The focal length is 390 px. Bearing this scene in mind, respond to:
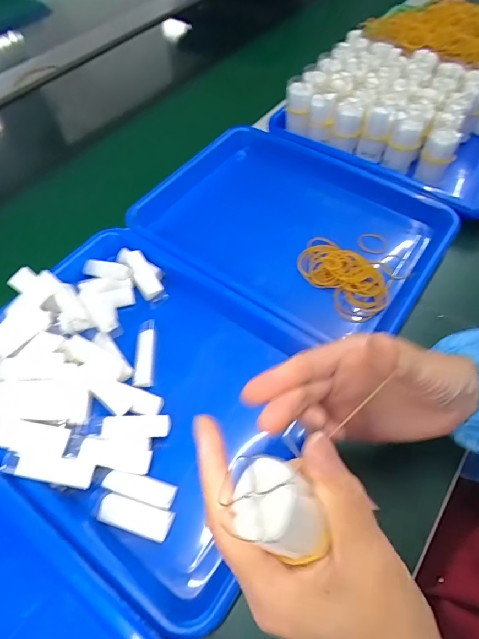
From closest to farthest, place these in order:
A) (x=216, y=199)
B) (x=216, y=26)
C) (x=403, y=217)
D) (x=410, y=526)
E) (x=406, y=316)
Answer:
(x=410, y=526) < (x=406, y=316) < (x=403, y=217) < (x=216, y=199) < (x=216, y=26)

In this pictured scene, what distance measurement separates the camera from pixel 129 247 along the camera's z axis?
440 mm

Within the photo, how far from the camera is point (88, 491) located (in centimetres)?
31.2

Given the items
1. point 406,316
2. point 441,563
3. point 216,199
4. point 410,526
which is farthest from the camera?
point 216,199

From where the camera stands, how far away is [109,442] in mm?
327

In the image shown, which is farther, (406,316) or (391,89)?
(391,89)

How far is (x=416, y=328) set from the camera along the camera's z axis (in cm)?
40.5

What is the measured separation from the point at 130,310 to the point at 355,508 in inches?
12.18

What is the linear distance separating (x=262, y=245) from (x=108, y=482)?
304 mm

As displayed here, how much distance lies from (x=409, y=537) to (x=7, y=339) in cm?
41.2

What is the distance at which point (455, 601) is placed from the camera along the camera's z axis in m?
0.254

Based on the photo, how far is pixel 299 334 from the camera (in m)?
0.378

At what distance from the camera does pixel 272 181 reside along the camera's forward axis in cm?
52.8

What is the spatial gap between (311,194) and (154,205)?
21.1 cm

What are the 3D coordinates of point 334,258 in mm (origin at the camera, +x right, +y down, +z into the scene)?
(107, -68, 436)

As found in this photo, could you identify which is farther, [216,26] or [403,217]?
[216,26]

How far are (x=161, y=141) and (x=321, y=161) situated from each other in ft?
3.541

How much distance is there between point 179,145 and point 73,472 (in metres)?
1.351

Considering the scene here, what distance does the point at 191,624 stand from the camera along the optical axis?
0.851 feet

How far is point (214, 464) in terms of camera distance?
188 millimetres

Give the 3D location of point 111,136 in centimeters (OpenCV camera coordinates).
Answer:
(-52.0, -74.4, 158.0)

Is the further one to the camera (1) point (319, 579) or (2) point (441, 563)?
(2) point (441, 563)

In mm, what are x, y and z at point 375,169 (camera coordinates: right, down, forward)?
(174, -191, 495)
